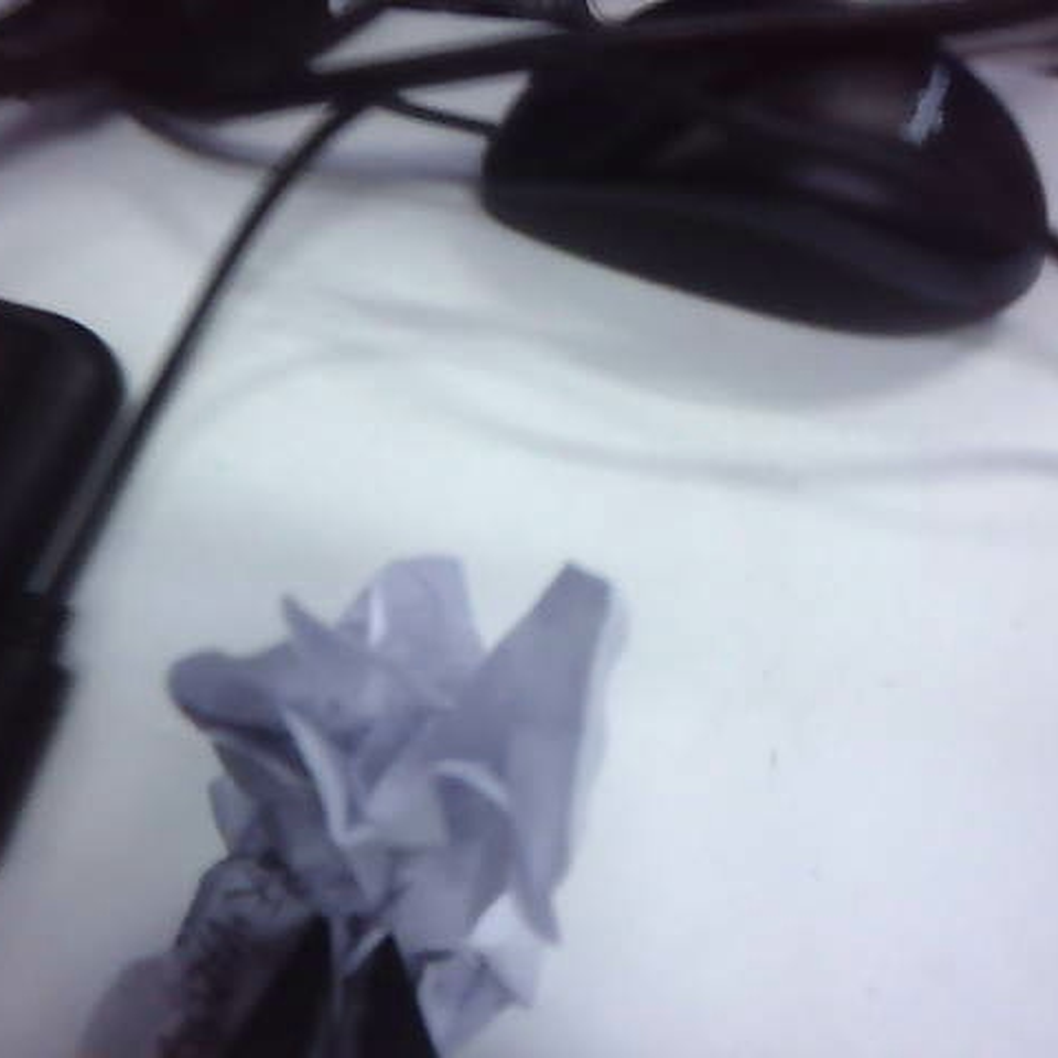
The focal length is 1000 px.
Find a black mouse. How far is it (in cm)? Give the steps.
Position in the image: (832, 186)
Opposite edges: (486, 205), (1039, 178)
Size in pixels = √((1039 − 486)² + (205 − 178)²) = 554 px
True size ≈ 10.3 cm
Distance = focal length × true size ÷ size in pixels = 1000 × 10.3 ÷ 554 = 18.6 cm
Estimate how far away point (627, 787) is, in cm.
15.5
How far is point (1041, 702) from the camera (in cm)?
15.8
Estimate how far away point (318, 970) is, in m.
0.085
